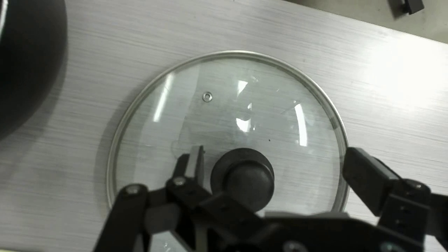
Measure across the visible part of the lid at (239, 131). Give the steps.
True size ≈ 23.3 cm
Opposite edges: (119, 124), (346, 138)
Size in the image = √((346 − 119)² + (138 − 124)²) = 227 px
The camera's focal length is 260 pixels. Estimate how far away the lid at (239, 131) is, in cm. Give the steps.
Distance = focal length × true size ÷ size in the image = 260 × 23.3 ÷ 227 = 26.7 cm
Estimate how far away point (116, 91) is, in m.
0.245
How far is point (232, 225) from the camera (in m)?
0.084
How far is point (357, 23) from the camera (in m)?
0.276
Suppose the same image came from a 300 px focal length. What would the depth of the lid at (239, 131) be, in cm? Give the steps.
Distance = focal length × true size ÷ size in the image = 300 × 23.3 ÷ 227 = 30.8 cm
